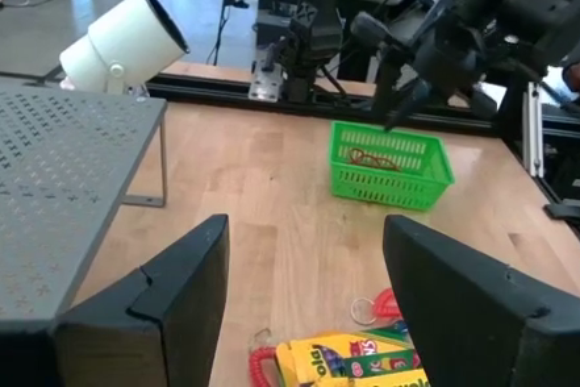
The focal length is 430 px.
Between the green basket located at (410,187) and the yellow crayon pack, the end-of-arm tool is nearest to the yellow crayon pack.
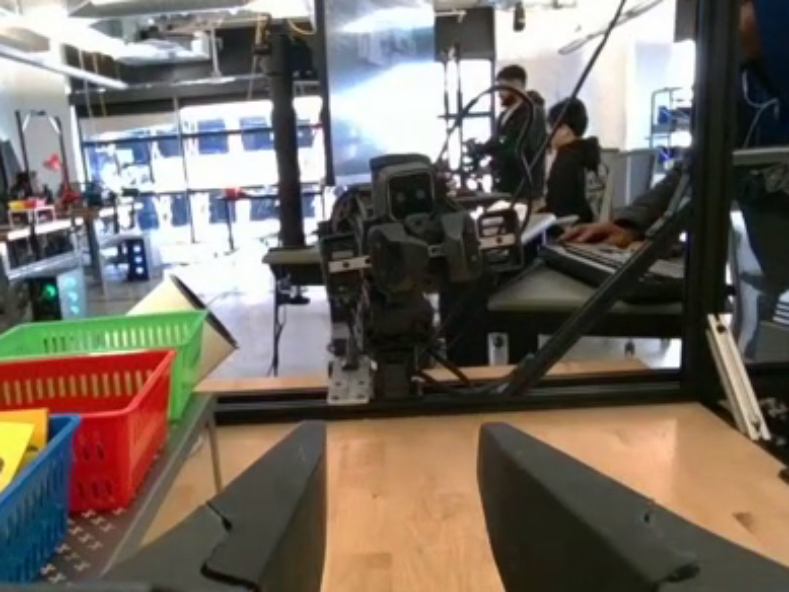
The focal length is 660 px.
Between the blue basket located at (3,548) and the green basket located at (128,333), the end-of-arm tool is nearest to the blue basket.
